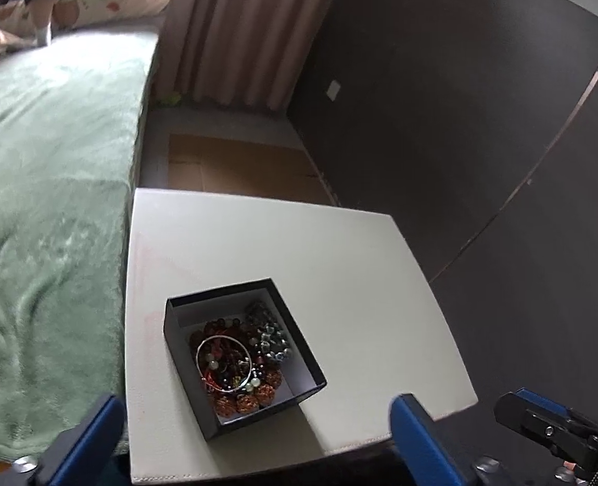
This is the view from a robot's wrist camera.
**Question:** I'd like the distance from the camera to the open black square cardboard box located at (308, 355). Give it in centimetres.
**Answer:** ~27.0 cm

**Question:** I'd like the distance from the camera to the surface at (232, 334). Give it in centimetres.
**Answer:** ~27.6 cm

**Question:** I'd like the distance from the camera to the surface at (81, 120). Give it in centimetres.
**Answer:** ~49.3 cm

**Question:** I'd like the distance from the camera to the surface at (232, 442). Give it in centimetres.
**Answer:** ~23.4 cm

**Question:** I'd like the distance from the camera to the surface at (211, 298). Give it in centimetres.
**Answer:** ~27.3 cm

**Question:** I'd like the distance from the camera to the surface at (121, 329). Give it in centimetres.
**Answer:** ~27.1 cm

